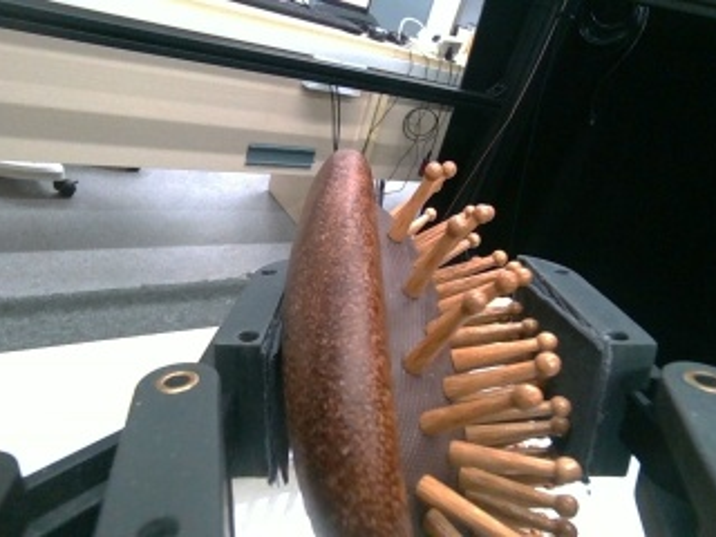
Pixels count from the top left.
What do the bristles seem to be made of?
Wood
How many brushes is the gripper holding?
Just one
What's the depth of pixel (690, 388) in this frame in cm? Digits only.
6.7
Give me the range from the camera to the hairbrush at (354, 370). [cm] Digits only.
6.6
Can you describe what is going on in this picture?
A dark gripper is holding a brown hairbrush with round-tipped bristles, above a white surface. Behind it are a pale desk with cables hanging near it and a grey floor, with a very dark area on the right.
